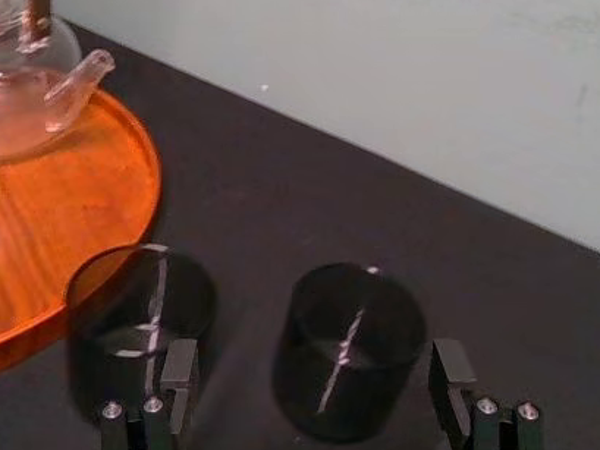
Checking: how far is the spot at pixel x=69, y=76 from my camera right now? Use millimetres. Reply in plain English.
The spot at pixel x=69, y=76 appears at a camera distance of 372 mm.
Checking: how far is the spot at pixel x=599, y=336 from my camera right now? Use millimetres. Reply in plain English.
The spot at pixel x=599, y=336 appears at a camera distance of 383 mm.
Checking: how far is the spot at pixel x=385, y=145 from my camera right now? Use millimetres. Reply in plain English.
The spot at pixel x=385, y=145 appears at a camera distance of 512 mm.
